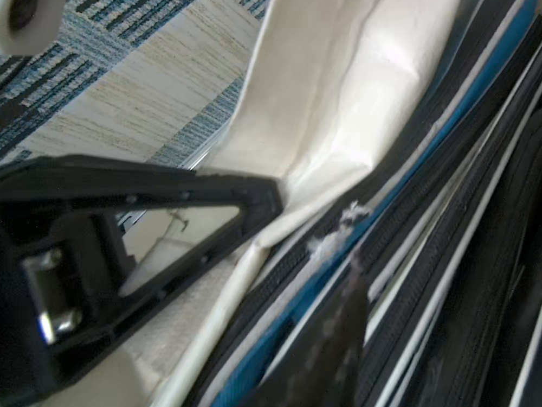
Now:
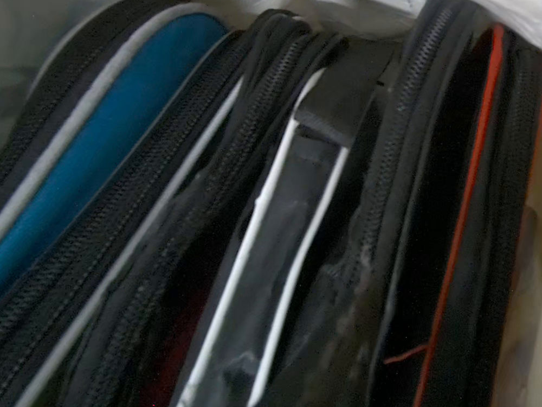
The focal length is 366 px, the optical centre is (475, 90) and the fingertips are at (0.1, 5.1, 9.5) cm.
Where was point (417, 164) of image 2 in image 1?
out of view
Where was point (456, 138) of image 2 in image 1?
out of view
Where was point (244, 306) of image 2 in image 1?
out of view
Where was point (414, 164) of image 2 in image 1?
out of view
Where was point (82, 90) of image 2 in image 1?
[493, 31]
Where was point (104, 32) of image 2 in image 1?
out of view
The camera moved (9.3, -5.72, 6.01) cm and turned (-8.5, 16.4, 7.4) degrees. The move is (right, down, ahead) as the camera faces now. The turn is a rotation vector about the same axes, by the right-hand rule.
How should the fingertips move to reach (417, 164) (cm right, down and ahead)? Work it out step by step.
In image 1: out of view, so can't triangulate
Estimated depth ≈ 12.4 cm
Right of the camera ≈ -2.0 cm
Down from the camera ≈ 2.3 cm
From the fingertips = (right, down, depth) - fingertips = (-2.0, 2.3, 12.4) - (0.1, 5.1, 9.5) = (-2.1, -2.8, 2.9) cm
Between the fingers? no
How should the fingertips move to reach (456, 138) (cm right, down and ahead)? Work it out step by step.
In image 1: out of view, so can't triangulate
Estimated depth ≈ 13.4 cm
Right of the camera ≈ -0.7 cm
Down from the camera ≈ 1.6 cm
From the fingertips = (right, down, depth) - fingertips = (-0.7, 1.6, 13.4) - (0.1, 5.1, 9.5) = (-0.8, -3.5, 3.9) cm
Between the fingers? no
